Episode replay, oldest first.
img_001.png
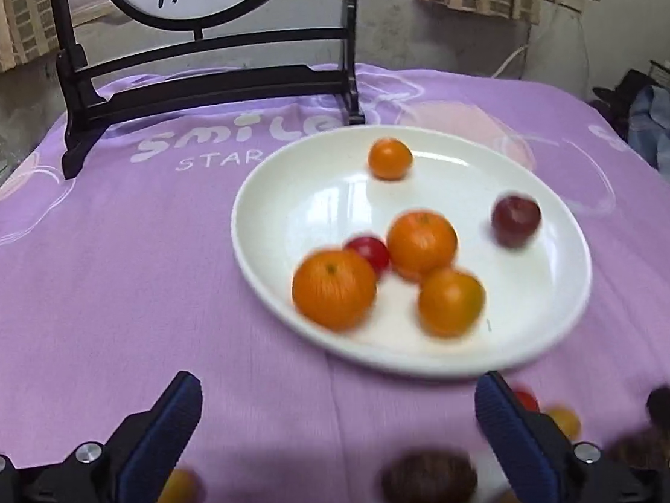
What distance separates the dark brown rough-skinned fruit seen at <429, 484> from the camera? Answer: 0.133 m
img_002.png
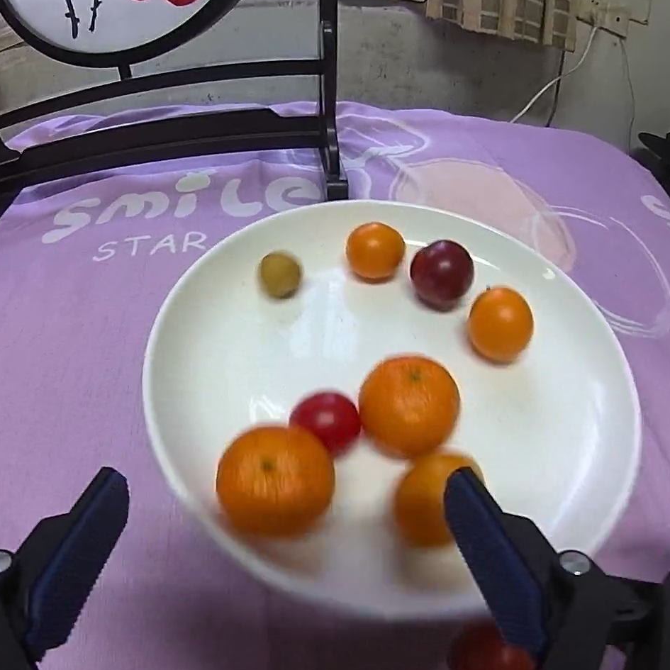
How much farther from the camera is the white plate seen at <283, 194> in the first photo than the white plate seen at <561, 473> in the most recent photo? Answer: 0.105 m
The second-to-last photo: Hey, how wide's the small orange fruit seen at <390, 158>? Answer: 0.039 m
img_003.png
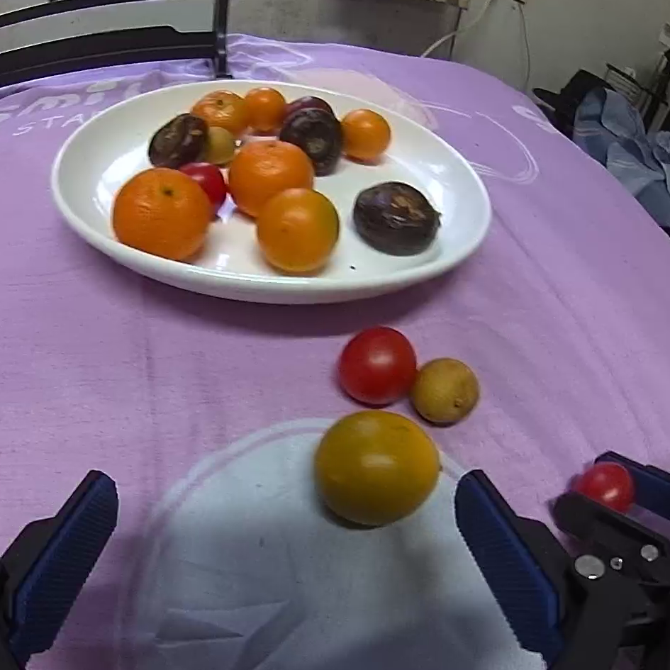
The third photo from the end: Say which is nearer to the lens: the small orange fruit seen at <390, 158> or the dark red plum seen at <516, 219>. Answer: The dark red plum
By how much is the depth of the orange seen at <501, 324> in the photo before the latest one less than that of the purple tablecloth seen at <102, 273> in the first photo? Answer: 0.037 m
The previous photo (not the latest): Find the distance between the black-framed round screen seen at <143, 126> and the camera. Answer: 0.340 m
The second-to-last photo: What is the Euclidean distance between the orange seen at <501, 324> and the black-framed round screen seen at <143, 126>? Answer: 0.335 m
